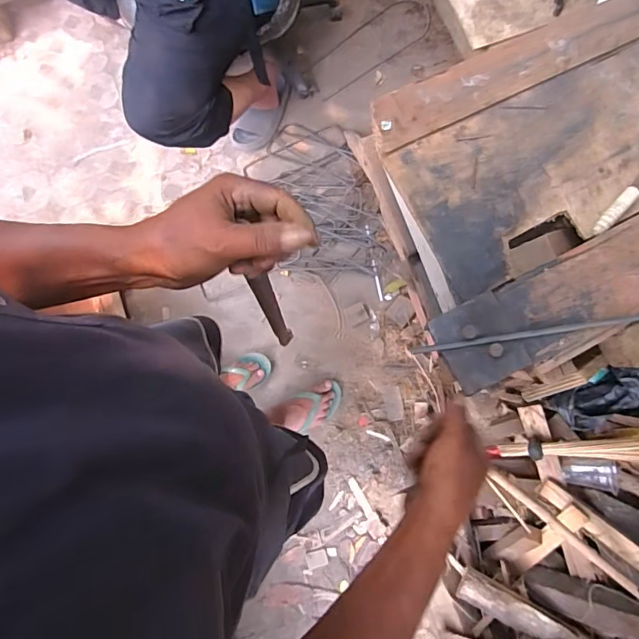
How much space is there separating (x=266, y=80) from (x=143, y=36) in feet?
1.066

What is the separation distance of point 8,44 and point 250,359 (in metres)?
1.416

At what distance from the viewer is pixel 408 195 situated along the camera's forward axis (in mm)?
613

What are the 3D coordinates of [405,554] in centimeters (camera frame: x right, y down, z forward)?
(7.6, 19.7, 40.3)

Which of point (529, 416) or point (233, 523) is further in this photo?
point (529, 416)

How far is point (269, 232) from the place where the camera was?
1.079ft

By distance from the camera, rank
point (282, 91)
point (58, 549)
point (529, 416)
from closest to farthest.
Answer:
point (58, 549)
point (529, 416)
point (282, 91)

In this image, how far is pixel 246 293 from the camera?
1.442 meters

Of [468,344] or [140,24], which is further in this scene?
[140,24]

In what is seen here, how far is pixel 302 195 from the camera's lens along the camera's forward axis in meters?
1.424

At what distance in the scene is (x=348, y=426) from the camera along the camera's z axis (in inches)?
52.29

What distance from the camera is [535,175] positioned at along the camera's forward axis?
0.594m

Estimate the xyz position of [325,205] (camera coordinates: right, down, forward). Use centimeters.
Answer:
(2.7, -36.3, 140.1)

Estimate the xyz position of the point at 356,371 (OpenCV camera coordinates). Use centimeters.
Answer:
(11.8, 14.4, 135.3)

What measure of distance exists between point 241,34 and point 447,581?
132.8 centimetres

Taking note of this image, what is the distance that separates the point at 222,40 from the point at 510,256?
85.9 cm

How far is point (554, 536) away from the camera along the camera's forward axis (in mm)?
954

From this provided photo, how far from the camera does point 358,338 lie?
4.435ft

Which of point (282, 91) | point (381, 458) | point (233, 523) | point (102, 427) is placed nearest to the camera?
point (102, 427)

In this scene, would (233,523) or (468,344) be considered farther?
(468,344)

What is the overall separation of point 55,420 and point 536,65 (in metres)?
0.720

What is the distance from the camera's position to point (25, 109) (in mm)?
1628

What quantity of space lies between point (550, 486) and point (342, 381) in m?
0.611
